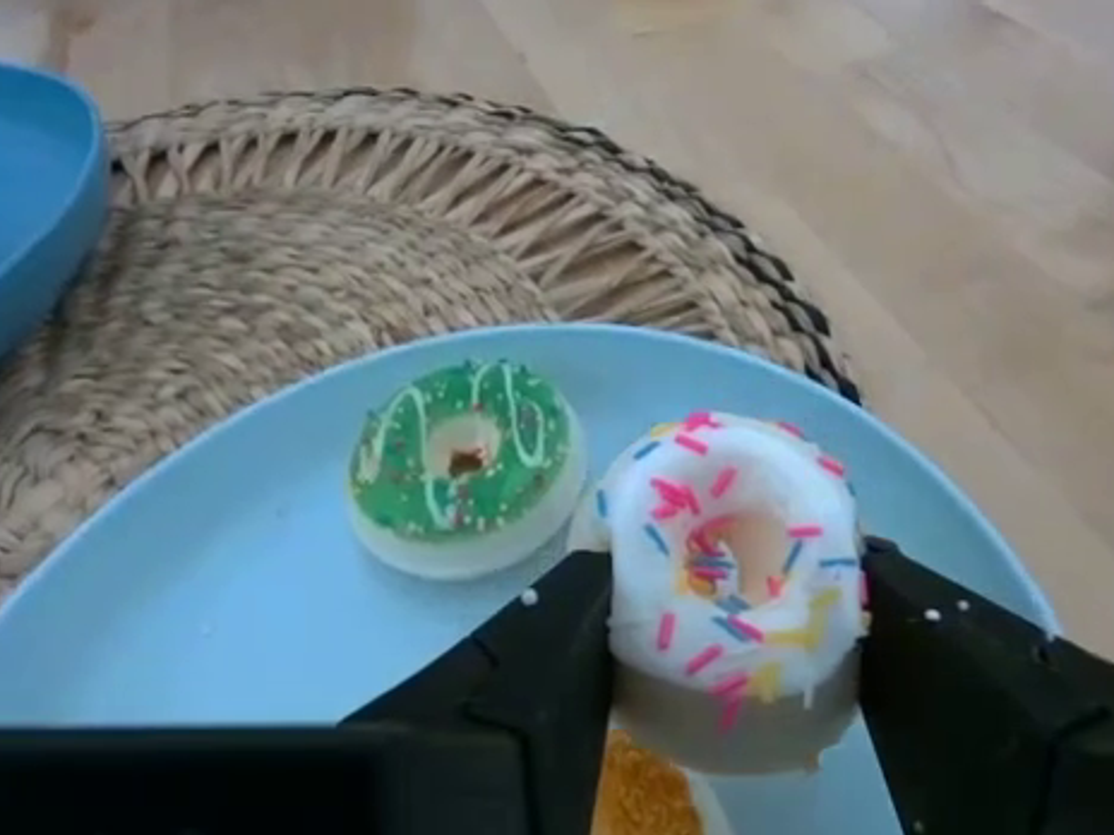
**Question:** If you cut the photo vertically between the white pink-sprinkled donut at (x=716, y=512) and the green donut at (x=462, y=452), would the green donut at (x=462, y=452) be on the right-hand piece?
**Answer:** no

**Question:** Which side edge of the image does the green donut at (x=462, y=452) fail to be nearer to than the white pink-sprinkled donut at (x=716, y=512), right or left?
**Answer:** right

**Question:** To slide the blue plate at (x=210, y=613) to the nearest side edge of the photo, which way should it move, left or right?
**Answer:** left

**Question:** In a depth visualization where nearer surfaces are drawn brighter, which would appear darker, the white pink-sprinkled donut at (x=716, y=512) or the green donut at (x=462, y=452)?
**Answer:** the green donut

